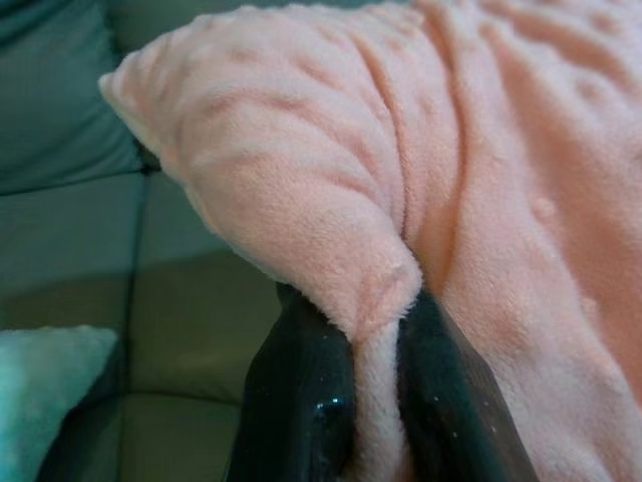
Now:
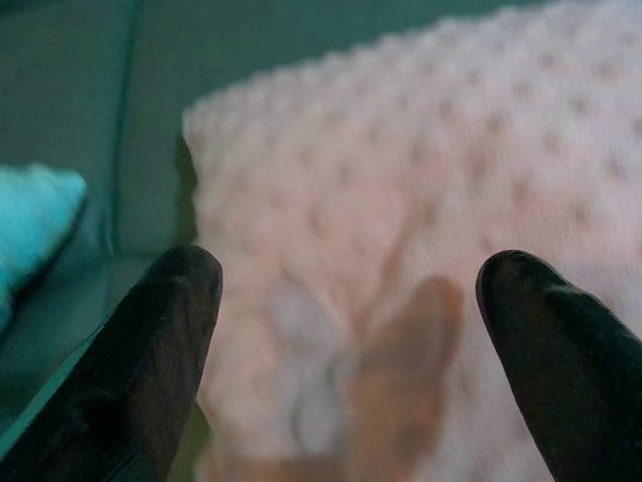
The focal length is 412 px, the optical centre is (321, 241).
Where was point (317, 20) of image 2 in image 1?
hidden
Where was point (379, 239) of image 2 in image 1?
hidden
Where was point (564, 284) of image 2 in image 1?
on the gripper
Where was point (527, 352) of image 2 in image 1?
on the gripper
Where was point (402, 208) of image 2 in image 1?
hidden
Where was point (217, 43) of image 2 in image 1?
[202, 238]
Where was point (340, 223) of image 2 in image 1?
hidden
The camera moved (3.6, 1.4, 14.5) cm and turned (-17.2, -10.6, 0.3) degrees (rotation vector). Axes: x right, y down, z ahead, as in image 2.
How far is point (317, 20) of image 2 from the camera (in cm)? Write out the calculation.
Match in image 1: hidden, so can't triangulate
Estimated depth ≈ 32.5 cm
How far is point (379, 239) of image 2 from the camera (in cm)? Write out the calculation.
Match in image 1: hidden, so can't triangulate
Estimated depth ≈ 14.5 cm
